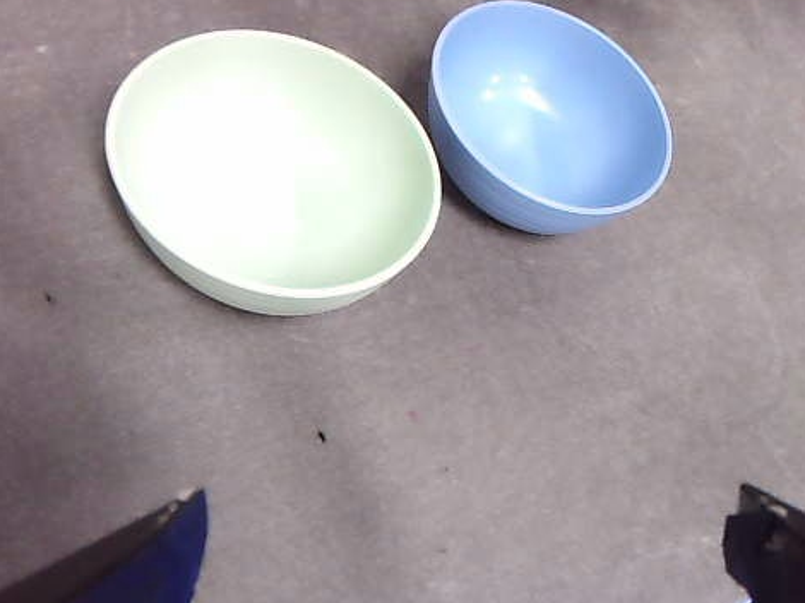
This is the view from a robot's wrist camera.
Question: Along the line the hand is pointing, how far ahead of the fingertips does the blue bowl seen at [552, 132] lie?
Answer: 358mm

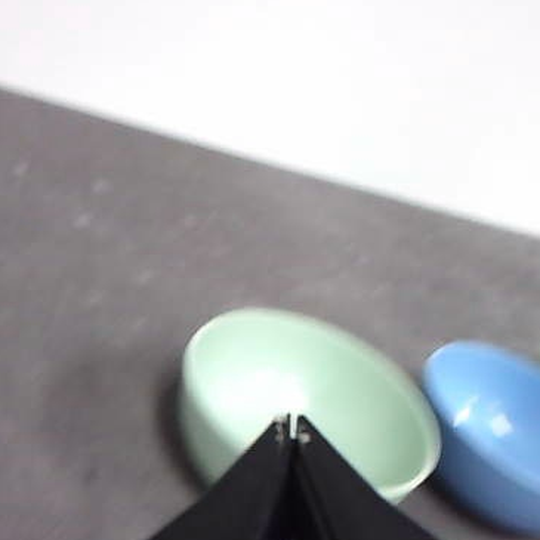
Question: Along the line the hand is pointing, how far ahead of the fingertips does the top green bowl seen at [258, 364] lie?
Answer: 238mm

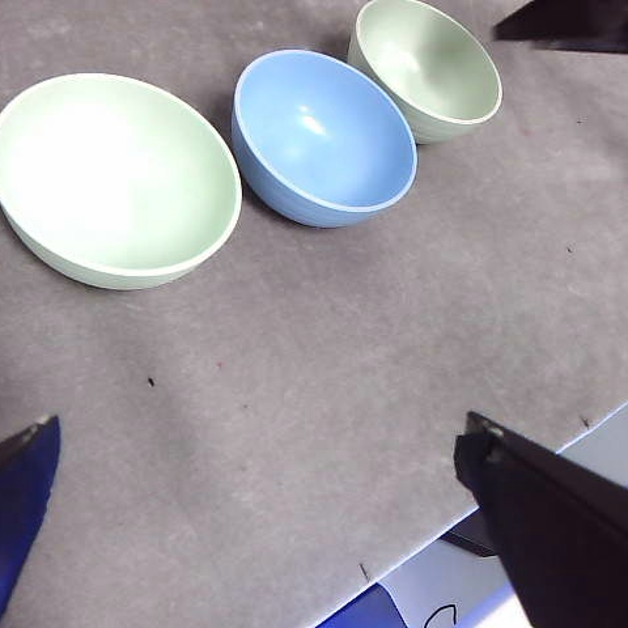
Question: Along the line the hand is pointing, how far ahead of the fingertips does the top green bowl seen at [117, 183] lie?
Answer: 271mm

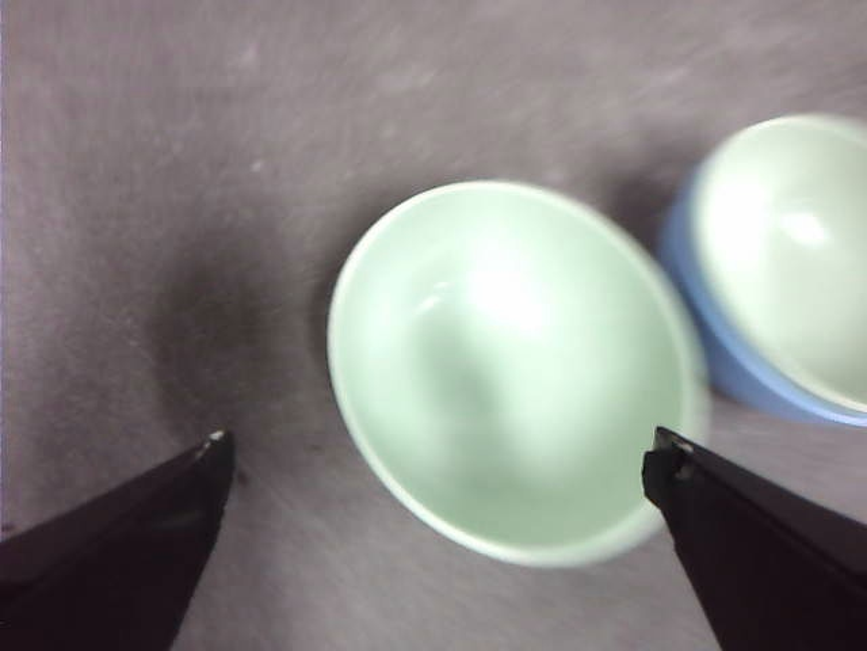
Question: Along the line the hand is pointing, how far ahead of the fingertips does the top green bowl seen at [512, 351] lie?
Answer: 134mm

